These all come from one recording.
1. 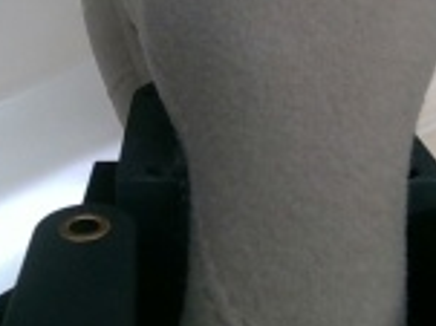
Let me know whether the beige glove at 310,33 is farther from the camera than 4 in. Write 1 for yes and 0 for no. 0
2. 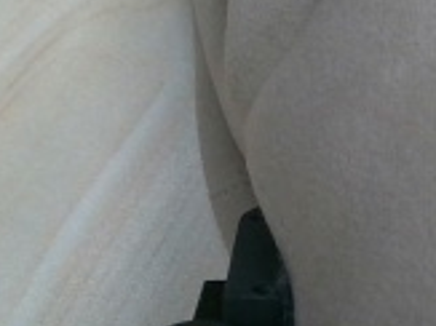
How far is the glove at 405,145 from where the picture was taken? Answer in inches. 3.1 in
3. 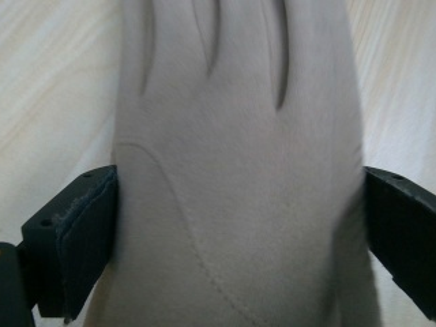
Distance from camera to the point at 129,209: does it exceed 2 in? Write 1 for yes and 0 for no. 1
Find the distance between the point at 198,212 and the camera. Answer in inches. 3.4 in
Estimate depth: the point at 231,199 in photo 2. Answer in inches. 4.7 in
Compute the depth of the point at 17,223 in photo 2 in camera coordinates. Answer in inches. 5.0 in
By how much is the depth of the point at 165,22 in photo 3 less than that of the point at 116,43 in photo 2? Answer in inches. 1.0 in
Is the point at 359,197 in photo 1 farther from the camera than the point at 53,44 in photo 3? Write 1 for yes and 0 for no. 0
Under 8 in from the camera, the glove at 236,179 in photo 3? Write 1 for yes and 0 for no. 1
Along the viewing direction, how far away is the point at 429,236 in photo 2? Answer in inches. 2.9 in
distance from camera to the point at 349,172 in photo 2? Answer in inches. 3.1 in
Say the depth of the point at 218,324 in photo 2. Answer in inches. 2.9 in
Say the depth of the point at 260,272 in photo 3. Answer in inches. 3.2 in
